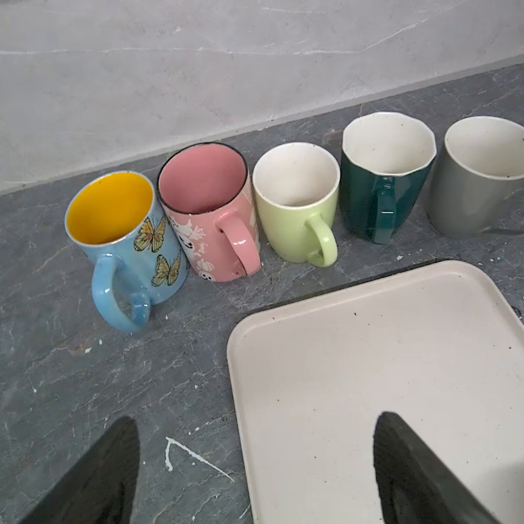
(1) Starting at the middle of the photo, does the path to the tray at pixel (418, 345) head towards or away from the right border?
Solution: towards
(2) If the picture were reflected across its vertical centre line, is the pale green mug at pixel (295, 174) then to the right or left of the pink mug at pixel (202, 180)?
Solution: left
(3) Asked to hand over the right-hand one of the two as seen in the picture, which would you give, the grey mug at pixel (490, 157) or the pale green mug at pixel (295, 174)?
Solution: the grey mug
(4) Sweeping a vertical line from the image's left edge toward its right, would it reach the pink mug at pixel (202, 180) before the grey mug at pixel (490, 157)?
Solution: yes
